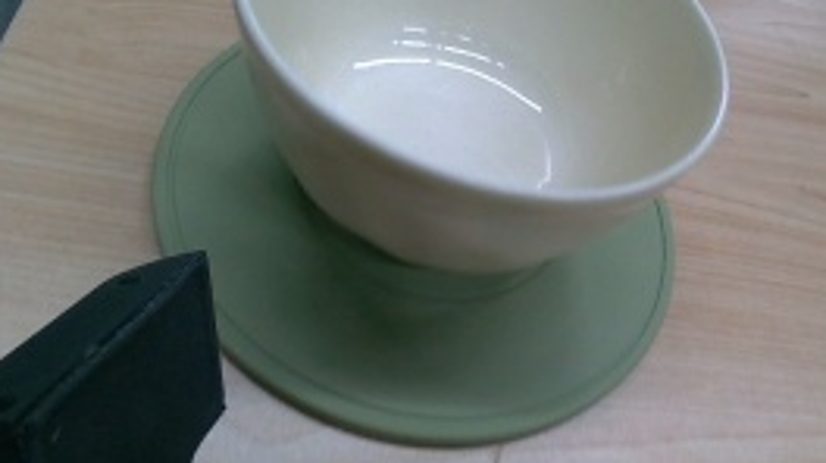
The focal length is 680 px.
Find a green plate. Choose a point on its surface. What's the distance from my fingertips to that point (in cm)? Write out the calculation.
Where the fingertips would meet: pixel (533, 286), depth ≈ 11.4 cm
Green plate: pixel (427, 358), depth ≈ 17.6 cm
Forward = object depth − fingertip depth = 17.6 − 11.4 = 6.2 cm
Right of the fingertips ≈ -2.2 cm
Down from the fingertips ≈ 2.3 cm
Straight-line distance = √(forward² + right² + down²) = √(6.2² + (-2.2)² + 2.3²) = 7.0 cm
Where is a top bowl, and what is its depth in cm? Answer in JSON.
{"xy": [486, 61], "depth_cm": 22.3}
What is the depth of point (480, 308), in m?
0.189
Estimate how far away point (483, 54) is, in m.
0.223
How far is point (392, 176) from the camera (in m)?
0.136
